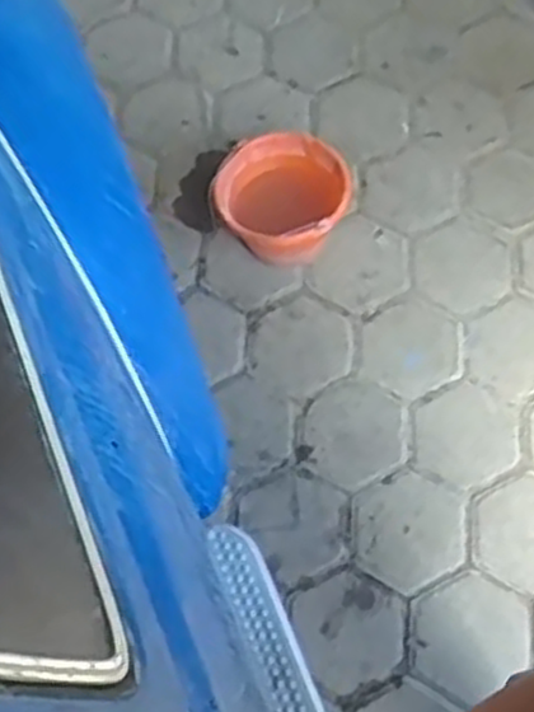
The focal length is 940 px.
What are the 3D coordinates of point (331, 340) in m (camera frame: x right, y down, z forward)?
(0.121, -0.029, 1.747)

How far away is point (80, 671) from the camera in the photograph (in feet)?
1.721

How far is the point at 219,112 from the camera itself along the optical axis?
2027 millimetres

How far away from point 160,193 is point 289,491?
0.716 m

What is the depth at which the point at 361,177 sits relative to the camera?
188.5 centimetres

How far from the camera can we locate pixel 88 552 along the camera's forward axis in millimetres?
621

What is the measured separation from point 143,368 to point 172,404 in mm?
77

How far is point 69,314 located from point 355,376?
91.3 centimetres

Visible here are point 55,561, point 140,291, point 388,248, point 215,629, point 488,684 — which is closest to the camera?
point 55,561

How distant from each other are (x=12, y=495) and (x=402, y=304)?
124.8 centimetres

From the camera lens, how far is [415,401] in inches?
66.22

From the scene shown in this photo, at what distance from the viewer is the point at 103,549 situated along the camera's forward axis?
0.644 metres

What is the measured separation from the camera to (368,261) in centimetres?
180.0

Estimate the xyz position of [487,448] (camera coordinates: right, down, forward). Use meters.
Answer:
(0.388, 0.162, 1.618)

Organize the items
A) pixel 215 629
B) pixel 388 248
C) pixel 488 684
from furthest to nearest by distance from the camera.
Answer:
1. pixel 388 248
2. pixel 488 684
3. pixel 215 629

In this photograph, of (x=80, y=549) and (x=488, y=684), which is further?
(x=488, y=684)

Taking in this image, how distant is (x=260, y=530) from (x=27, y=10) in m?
0.866

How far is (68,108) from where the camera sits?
1.108 meters

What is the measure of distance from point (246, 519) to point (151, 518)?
0.859 meters

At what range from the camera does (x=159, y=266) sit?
1174mm

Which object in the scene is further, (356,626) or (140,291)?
(356,626)

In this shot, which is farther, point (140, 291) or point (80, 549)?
point (140, 291)

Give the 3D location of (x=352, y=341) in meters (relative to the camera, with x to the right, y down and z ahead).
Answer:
(0.160, -0.027, 1.738)
